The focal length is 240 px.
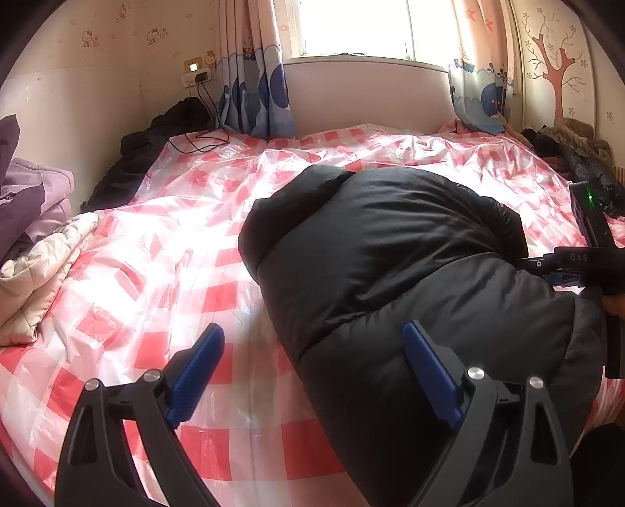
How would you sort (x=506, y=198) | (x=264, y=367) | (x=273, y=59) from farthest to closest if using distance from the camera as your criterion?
(x=273, y=59), (x=506, y=198), (x=264, y=367)

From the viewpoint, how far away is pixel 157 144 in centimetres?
58.8

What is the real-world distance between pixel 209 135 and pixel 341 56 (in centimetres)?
71.0

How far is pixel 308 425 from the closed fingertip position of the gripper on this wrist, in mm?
149

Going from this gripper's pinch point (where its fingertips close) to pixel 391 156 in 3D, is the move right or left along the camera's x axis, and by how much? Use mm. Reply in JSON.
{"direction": "right", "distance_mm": 258}

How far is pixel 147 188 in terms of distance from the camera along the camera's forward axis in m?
0.556

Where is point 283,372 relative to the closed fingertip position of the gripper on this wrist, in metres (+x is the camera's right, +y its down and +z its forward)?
(-0.035, 0.091, 0.127)

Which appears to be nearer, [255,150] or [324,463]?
[324,463]

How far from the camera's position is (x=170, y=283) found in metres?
0.356

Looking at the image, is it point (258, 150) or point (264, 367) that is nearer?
point (264, 367)

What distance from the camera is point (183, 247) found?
437 mm

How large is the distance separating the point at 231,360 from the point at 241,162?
637 mm

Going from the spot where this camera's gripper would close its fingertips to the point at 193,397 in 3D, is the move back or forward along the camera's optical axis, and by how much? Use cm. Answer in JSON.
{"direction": "back", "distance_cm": 5.6}

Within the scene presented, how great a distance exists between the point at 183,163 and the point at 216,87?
18.49 inches

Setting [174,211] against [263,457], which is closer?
[263,457]

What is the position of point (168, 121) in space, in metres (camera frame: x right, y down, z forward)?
(-0.570, -0.558, 0.702)

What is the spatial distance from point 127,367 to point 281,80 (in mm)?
1037

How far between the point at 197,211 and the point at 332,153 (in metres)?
0.483

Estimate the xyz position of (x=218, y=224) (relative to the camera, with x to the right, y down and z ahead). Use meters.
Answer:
(-0.214, -0.088, 0.507)

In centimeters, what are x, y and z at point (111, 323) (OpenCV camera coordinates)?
(-26.8, 8.0, 23.1)

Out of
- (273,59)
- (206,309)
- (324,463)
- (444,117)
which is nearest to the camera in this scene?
(324,463)

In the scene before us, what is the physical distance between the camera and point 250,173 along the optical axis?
0.663m

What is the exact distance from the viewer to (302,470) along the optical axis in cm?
16.6

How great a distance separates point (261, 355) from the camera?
276 millimetres

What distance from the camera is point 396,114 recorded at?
3.289 ft

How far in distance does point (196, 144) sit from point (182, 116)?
245 millimetres

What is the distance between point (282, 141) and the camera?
2.925 feet
